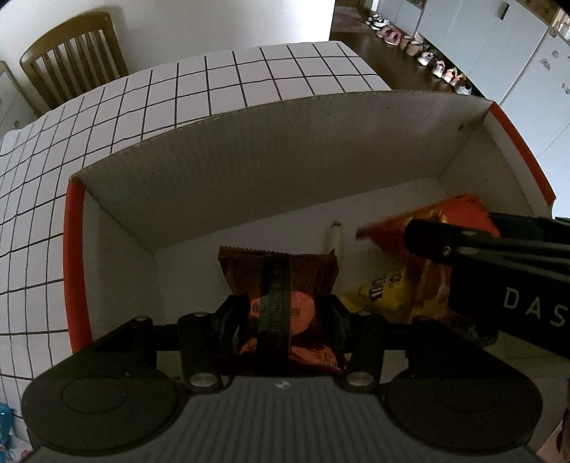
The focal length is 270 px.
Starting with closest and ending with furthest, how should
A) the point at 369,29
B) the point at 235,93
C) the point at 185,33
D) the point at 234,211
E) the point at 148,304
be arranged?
the point at 148,304
the point at 234,211
the point at 235,93
the point at 185,33
the point at 369,29

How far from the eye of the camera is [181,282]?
190 millimetres

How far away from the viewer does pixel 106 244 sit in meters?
0.121

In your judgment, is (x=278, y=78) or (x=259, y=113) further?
(x=278, y=78)

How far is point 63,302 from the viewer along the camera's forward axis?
0.585 ft

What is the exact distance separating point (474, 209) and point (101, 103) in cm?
42.7

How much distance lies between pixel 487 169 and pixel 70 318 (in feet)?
0.922

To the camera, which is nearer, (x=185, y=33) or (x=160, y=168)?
(x=160, y=168)

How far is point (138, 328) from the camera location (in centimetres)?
8.1

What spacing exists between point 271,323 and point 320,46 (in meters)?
0.383

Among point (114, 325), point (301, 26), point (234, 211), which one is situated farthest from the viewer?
point (301, 26)

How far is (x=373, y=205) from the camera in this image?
218mm

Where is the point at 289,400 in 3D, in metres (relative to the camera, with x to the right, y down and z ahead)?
(0.002, 0.037, 0.053)

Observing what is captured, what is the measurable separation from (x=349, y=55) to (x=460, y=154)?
231mm

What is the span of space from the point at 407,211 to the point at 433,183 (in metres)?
0.049

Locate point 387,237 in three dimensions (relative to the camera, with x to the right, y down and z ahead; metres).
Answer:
(0.071, 0.000, 0.171)

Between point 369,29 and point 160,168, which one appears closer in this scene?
point 160,168

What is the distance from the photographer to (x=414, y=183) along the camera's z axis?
0.228 m

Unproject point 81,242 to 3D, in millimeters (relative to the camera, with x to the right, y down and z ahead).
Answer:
(-90, 2, 95)

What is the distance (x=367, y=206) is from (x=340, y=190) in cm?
3.0

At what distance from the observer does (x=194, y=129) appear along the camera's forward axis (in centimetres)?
11.0

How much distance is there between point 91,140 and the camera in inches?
9.59

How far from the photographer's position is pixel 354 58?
30.9 centimetres
